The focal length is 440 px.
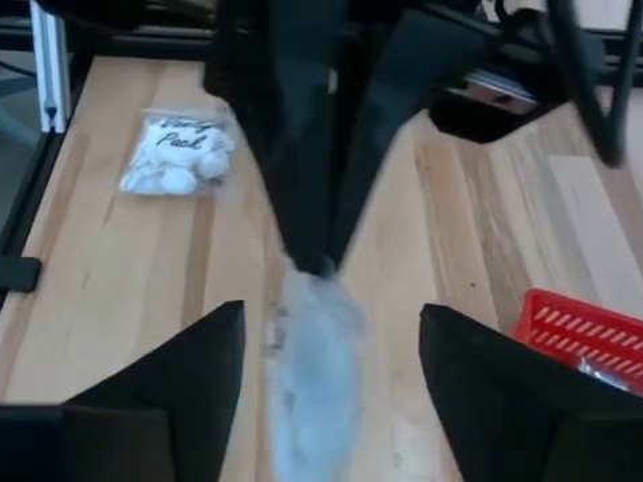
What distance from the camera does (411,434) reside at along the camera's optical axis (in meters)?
0.286

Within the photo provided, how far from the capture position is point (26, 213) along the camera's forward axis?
33.0 centimetres

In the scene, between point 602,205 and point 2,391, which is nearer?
point 2,391

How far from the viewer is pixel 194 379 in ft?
0.219

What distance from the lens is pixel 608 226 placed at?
1.297 ft

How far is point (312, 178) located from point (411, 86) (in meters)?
0.041

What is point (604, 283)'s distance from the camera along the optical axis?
1.195 ft

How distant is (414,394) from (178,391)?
0.266 m

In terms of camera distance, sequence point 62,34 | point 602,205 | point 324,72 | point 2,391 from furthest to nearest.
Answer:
point 602,205, point 62,34, point 2,391, point 324,72

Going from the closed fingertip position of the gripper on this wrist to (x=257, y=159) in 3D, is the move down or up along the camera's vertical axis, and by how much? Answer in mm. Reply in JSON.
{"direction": "up", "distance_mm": 43}

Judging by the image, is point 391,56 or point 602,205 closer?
point 391,56

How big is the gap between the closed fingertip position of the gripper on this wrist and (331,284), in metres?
0.010

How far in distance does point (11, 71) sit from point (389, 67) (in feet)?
5.434

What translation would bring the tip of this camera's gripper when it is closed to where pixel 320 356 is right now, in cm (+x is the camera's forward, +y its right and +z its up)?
(0.1, -0.3, -1.0)

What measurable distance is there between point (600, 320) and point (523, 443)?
10.48 inches

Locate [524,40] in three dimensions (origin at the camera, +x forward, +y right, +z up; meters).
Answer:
(0.148, 0.067, 0.066)

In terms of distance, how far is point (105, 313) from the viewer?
29.9 cm

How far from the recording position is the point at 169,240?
33.5 cm

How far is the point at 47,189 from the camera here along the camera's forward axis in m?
0.344

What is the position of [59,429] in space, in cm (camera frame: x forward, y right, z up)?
(3.4, -2.2, -1.6)

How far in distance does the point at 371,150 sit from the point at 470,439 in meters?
0.075

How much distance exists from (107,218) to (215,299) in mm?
114

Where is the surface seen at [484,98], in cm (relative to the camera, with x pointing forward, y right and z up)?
(17.2, 6.2, 5.5)

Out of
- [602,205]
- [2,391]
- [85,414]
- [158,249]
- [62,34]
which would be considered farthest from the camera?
[602,205]

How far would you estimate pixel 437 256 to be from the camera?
1.174ft

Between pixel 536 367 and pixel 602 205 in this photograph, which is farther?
pixel 602 205

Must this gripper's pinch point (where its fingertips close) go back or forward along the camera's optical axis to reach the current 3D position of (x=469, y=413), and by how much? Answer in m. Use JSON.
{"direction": "back", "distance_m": 0.027}
